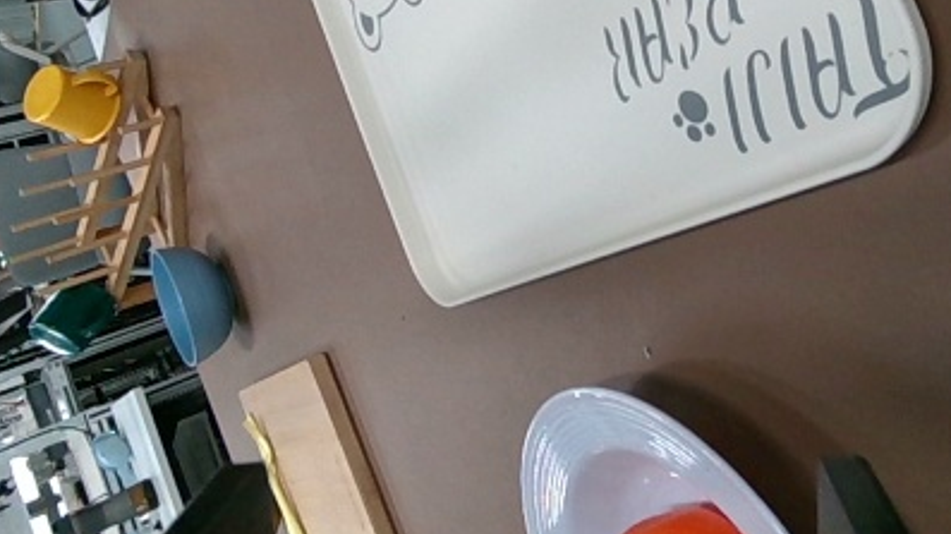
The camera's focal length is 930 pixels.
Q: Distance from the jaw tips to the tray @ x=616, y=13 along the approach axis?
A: It's 0.204 m.
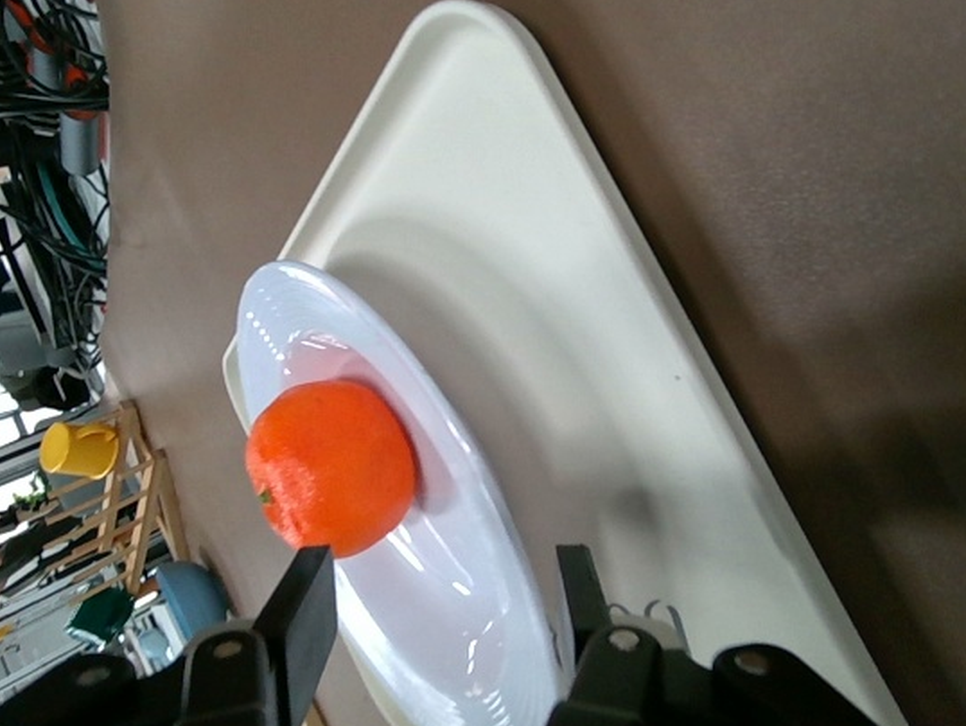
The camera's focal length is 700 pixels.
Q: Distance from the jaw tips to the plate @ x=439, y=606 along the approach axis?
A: It's 0.146 m.
